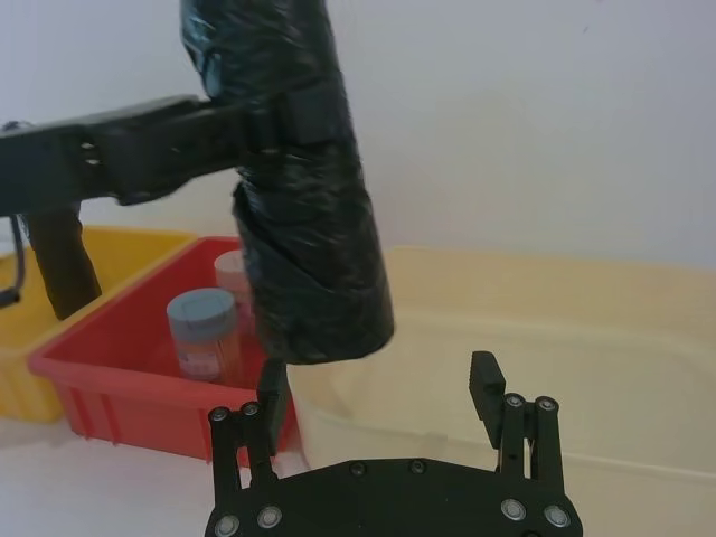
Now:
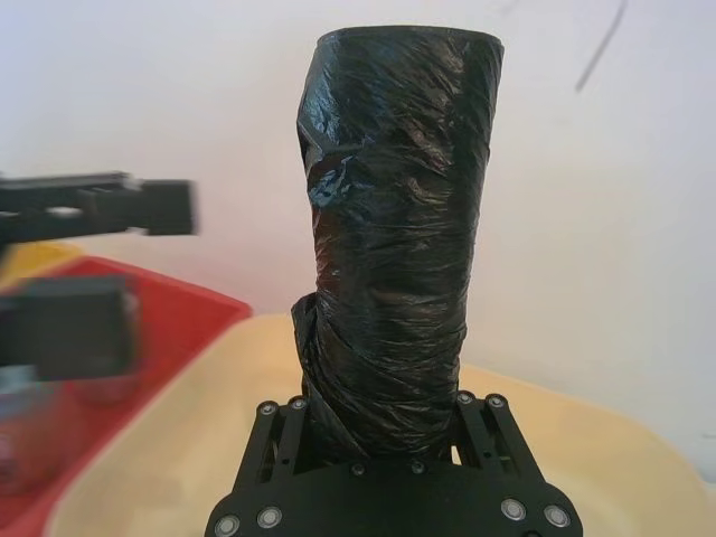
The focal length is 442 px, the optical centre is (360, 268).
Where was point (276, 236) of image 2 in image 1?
hidden
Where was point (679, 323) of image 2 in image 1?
[698, 179]
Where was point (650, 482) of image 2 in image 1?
[698, 319]
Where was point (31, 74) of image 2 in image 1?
[84, 98]
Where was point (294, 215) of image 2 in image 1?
hidden
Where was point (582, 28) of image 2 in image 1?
out of view
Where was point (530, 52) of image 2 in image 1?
out of view
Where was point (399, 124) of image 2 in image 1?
moved
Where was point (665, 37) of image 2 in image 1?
out of view
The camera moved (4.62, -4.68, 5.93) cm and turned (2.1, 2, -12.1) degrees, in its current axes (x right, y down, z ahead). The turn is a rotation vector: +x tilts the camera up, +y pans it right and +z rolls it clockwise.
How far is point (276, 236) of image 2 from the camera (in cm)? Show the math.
Same point in image 1: hidden, so can't triangulate
Estimated depth ≈ 44.8 cm
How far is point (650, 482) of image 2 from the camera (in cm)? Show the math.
Same point in image 1: (698, 319)
Lens distortion: small
Corrected for the turn = (698, 319) rotated by (-2.1, -2, 12.1) degrees = (657, 401)
Shift in y = 401 - 482 = -81 px
Pixels from centre = 401 - 268 = 133 px
Depth = (focal length × move down - pixels from centre × move ahead) / shift = (442 × (-4.68) - 133 × 5.93) / (-81) = (-2068.56 - 788.69) / (-81) = -2857.25 / (-81) = 35.3 cm
